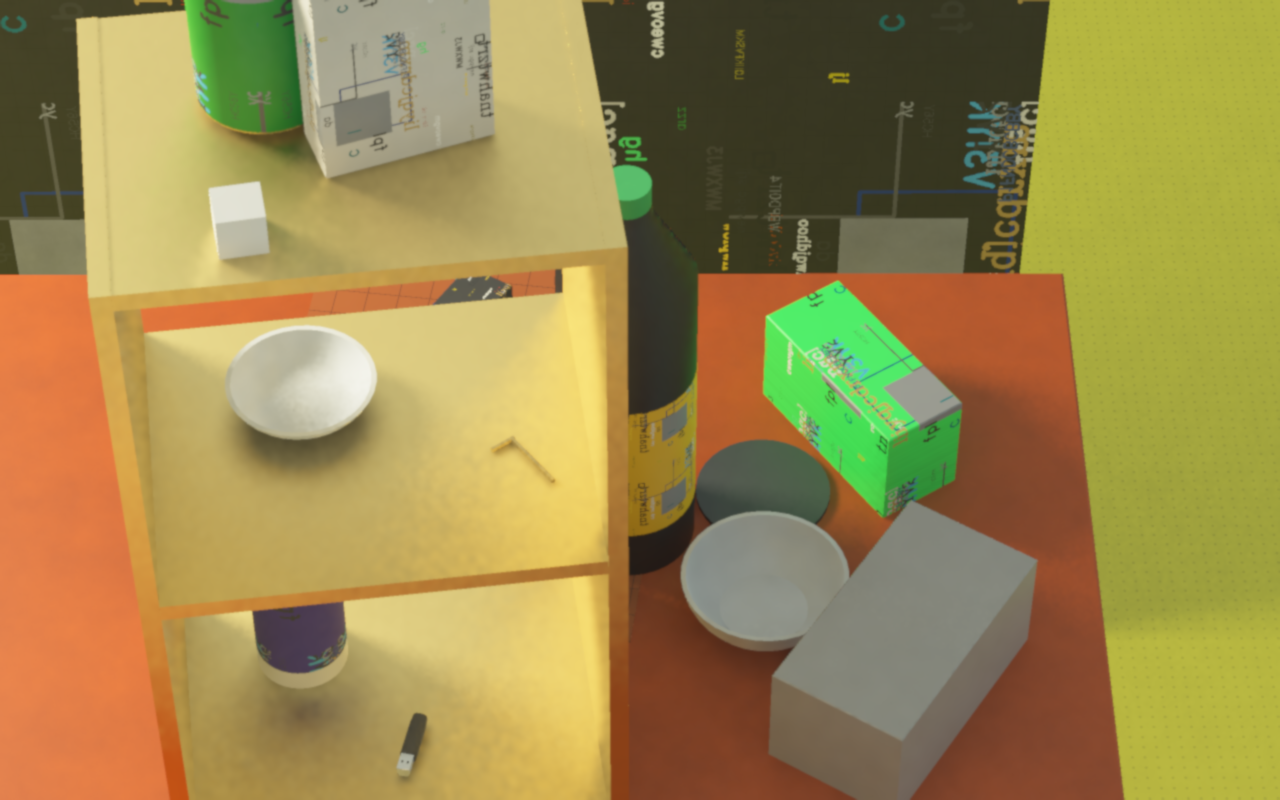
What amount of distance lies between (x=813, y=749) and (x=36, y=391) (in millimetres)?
611

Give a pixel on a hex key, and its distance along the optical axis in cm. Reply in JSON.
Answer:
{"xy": [525, 454], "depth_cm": 204.6}

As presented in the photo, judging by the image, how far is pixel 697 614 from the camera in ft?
7.403

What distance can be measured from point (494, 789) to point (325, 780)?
0.104m

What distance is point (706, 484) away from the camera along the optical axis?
237.1 cm

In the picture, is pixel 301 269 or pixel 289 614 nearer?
pixel 301 269

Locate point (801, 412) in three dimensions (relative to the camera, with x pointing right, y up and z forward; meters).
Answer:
(0.108, -0.008, 2.393)

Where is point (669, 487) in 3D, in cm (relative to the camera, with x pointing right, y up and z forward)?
(1.9, -5.6, 227.2)

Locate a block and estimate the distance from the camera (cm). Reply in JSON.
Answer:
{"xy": [239, 220], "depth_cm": 179.2}

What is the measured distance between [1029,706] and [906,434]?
19.4cm

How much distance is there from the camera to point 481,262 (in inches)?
71.24

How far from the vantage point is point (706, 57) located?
271.5 centimetres

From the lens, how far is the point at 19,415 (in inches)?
95.21

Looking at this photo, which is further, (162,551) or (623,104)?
(623,104)

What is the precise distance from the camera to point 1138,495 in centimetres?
335.5

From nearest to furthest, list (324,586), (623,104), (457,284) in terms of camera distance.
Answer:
(324,586) < (457,284) < (623,104)

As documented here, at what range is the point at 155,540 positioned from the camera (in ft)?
6.572

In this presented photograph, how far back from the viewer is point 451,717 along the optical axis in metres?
2.230

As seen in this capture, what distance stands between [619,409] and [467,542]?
0.499 ft
